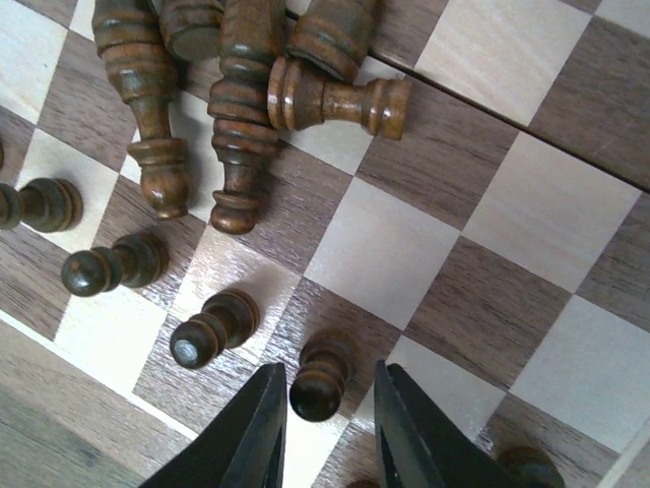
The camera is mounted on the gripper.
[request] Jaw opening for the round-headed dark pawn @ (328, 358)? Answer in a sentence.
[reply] That'd be about 11 mm.
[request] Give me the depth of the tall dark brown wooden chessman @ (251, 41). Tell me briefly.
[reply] Somewhere near 87 mm.
